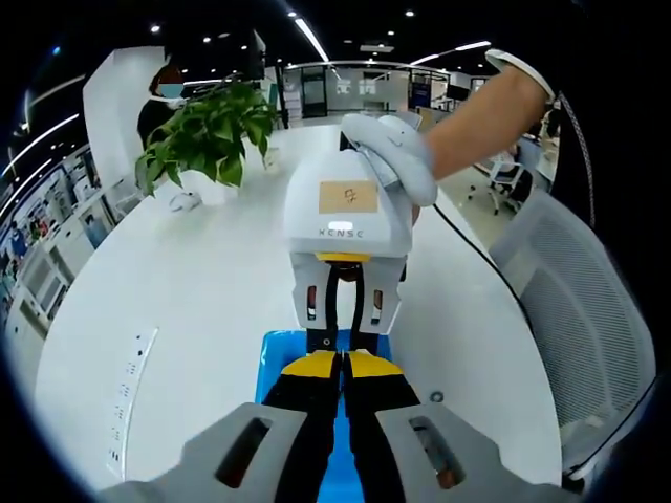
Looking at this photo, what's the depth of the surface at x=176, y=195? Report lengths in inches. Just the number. 21
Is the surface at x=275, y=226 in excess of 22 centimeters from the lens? yes
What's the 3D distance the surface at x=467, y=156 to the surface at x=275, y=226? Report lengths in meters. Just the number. 0.37
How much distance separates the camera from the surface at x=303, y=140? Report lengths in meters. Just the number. 1.05
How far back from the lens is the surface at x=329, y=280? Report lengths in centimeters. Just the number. 16
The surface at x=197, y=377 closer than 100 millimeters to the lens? no
